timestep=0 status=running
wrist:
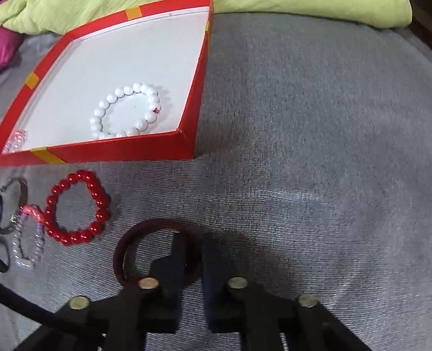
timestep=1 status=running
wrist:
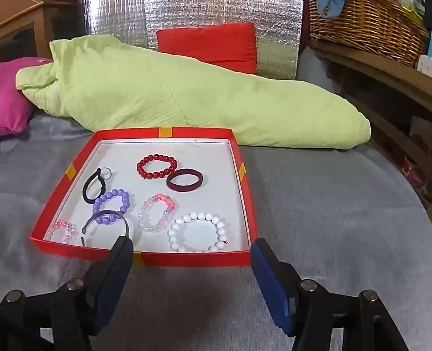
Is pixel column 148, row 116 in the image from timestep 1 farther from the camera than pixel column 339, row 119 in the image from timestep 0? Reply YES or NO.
YES.

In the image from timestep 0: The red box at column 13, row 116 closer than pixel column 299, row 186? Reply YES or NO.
NO.

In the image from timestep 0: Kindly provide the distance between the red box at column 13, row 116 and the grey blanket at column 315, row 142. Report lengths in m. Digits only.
0.354

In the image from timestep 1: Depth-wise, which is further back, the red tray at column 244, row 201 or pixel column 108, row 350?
red tray at column 244, row 201

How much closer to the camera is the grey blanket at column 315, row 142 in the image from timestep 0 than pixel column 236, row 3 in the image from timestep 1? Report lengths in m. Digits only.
0.597

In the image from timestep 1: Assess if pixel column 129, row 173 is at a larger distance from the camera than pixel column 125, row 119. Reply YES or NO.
NO.

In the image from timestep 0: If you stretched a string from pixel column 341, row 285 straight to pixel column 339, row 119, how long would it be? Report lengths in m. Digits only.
0.125

